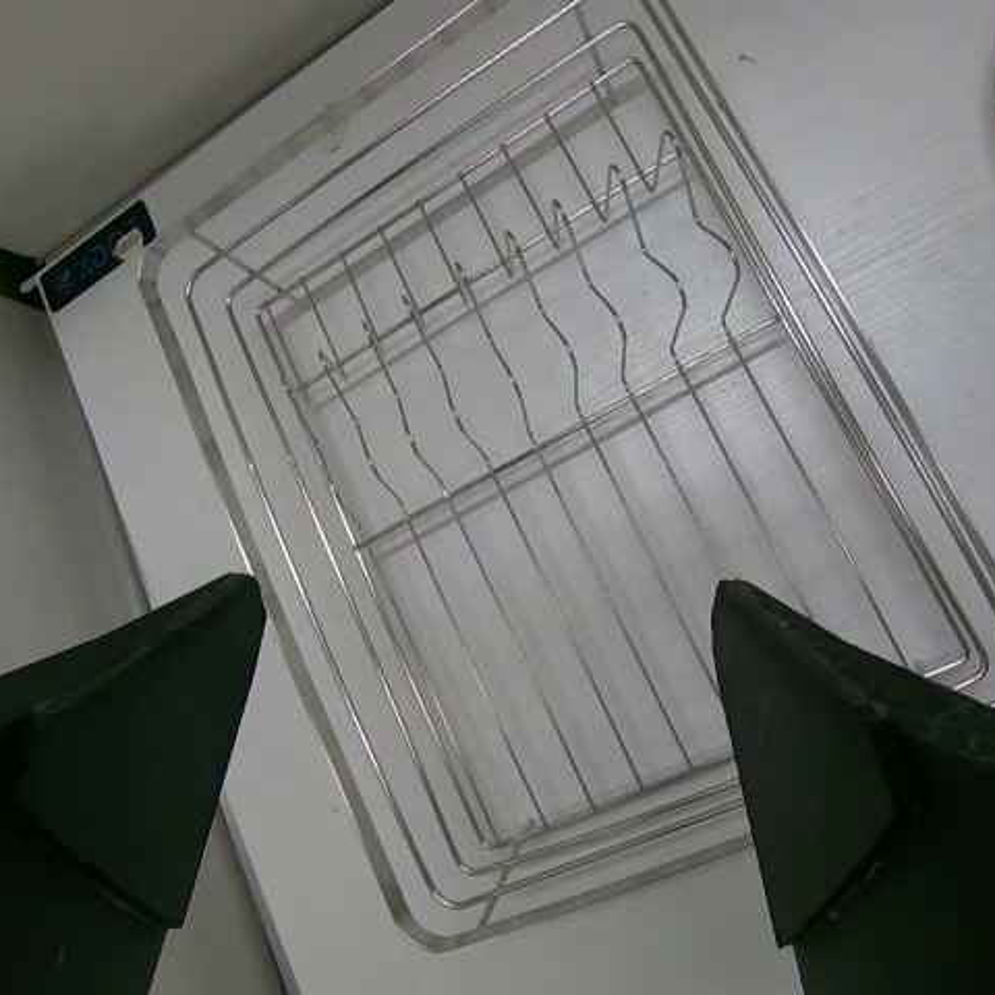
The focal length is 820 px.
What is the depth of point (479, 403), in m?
0.497
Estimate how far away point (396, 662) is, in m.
0.510
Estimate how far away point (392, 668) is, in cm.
51.1
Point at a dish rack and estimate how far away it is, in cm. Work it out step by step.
Position in the image: (529, 374)
Endpoints: (418, 45), (745, 843)
Size in the image = √((745 - 418)² + (843 - 45)²) = 862 px
Actual size ≈ 52.2 cm
Depth = focal length · actual size / size in the image = 820 · 52.2 / 862 = 49.7 cm
